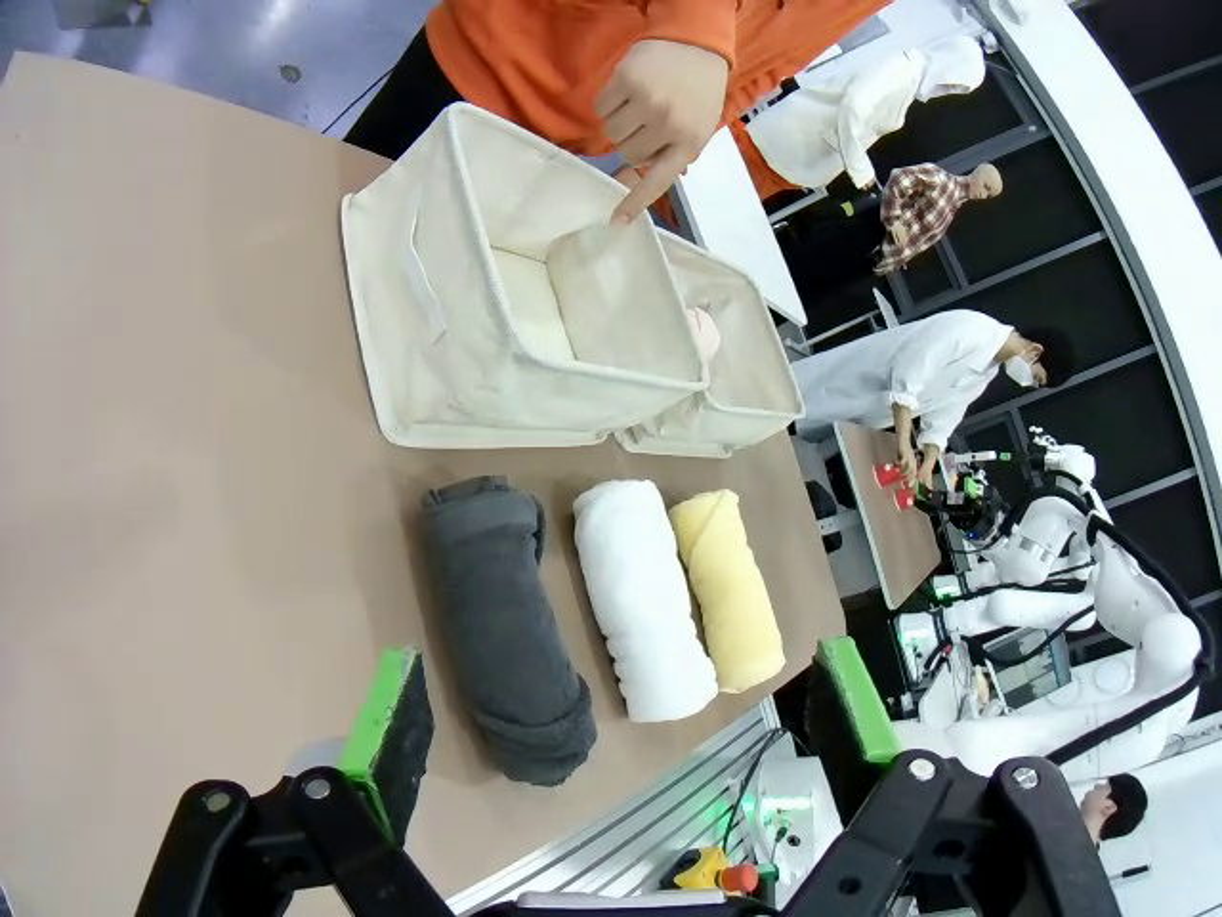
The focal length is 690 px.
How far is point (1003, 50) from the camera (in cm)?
327.5
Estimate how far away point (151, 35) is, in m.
1.151
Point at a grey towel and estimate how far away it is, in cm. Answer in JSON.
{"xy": [506, 623], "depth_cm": 42.7}
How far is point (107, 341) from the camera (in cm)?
31.9
